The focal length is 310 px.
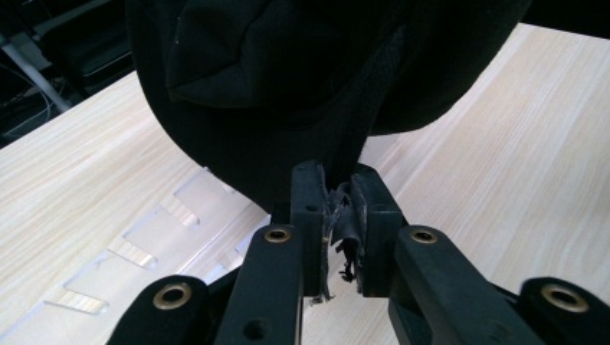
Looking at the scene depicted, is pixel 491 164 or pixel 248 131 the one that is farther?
pixel 491 164

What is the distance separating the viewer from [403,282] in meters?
0.07

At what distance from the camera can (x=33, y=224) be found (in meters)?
0.30

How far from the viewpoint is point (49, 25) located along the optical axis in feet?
2.80

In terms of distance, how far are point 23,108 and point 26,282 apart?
5.192 feet

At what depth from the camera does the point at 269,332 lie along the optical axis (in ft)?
0.15

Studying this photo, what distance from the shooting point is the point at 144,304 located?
0.183 ft

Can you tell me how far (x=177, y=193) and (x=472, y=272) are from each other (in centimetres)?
18.5

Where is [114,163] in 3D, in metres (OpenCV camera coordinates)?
(-0.205, -0.010, 0.333)

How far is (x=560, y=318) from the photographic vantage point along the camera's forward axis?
0.166 ft

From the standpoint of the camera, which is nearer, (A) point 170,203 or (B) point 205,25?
(B) point 205,25

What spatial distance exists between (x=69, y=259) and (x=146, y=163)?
0.11 metres

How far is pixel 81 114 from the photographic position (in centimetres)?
39.8

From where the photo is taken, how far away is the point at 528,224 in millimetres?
231

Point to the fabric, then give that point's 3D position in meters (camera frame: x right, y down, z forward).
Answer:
[288, 86], at (-0.007, -0.037, 0.133)

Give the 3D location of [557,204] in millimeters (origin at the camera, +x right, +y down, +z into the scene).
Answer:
(194, 25, 238)

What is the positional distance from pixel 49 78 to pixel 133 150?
53.95 inches

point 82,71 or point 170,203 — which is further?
point 82,71
